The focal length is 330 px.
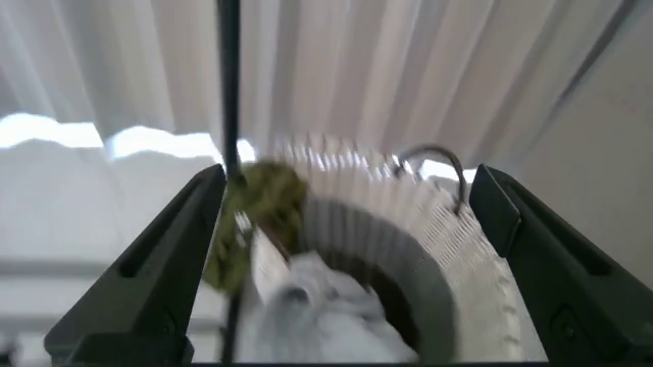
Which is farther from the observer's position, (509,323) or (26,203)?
(26,203)

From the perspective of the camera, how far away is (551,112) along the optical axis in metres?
1.070

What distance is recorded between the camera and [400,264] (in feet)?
2.271

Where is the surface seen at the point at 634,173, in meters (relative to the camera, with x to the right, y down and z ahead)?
(0.769, -0.027, 0.804)

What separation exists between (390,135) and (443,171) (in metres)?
0.311

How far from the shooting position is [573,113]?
991 mm

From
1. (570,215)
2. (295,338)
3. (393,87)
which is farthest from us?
(393,87)

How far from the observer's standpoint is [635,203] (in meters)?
0.789

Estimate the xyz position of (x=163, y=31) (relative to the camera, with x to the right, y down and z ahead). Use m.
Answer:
(-0.491, -0.472, 1.008)

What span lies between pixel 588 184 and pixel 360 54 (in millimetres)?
764

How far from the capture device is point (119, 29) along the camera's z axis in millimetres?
1005

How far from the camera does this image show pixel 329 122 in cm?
123.6

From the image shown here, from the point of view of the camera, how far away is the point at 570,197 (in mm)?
943

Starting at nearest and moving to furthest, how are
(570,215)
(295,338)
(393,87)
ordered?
(295,338)
(570,215)
(393,87)

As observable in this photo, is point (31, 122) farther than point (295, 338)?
Yes

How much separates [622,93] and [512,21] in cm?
36.4

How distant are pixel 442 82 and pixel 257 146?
700 millimetres

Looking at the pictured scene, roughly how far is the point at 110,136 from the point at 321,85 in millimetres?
789

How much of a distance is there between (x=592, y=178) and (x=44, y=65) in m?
1.702

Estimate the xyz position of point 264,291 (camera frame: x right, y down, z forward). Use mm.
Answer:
(-81, 147, 456)

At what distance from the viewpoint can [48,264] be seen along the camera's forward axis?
856mm

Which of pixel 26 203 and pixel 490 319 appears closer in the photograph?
pixel 490 319

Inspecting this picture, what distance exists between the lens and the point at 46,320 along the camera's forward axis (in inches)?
29.73
